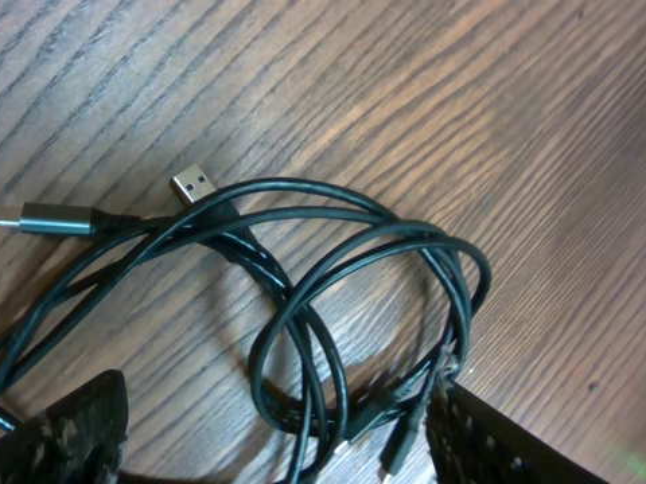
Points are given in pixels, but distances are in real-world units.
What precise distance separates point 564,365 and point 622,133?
0.420ft

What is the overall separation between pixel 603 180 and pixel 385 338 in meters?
0.146

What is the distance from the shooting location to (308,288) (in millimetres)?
152

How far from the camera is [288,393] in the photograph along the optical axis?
19.1 centimetres

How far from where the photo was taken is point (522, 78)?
21.2 cm

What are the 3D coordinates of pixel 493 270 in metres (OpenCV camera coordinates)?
(0.083, 0.014, 0.224)

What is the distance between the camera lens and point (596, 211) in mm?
244

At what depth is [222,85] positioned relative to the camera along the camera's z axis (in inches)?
6.33

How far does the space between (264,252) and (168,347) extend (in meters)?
0.054

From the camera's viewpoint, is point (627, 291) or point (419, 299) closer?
point (419, 299)

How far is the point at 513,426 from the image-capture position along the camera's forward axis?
7.2 cm

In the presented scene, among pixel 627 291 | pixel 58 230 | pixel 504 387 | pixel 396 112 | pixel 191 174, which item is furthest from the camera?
pixel 627 291

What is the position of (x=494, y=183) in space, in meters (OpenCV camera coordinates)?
(0.081, -0.028, 0.215)

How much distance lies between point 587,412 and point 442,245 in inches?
7.00

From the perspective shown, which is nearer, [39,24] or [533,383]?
[39,24]

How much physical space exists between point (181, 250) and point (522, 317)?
0.582 ft

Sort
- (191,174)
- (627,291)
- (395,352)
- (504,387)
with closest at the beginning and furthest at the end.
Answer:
(191,174)
(395,352)
(504,387)
(627,291)

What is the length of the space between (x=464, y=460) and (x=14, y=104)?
16.4 centimetres

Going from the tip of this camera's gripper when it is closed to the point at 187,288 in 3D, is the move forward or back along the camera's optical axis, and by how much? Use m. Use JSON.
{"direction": "forward", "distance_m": 0.073}

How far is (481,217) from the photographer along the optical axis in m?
0.215

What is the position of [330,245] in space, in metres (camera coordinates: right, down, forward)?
(0.003, 0.001, 0.188)

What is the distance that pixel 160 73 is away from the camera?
152mm

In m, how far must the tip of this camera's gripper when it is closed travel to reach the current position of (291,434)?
0.114

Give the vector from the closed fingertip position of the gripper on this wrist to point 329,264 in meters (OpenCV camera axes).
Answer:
(0.011, -0.026, 0.058)

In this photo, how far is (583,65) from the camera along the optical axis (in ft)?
0.735

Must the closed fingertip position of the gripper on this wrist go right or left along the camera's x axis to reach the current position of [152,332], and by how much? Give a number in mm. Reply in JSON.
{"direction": "left", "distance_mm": 57}

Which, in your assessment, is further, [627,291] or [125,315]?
[627,291]
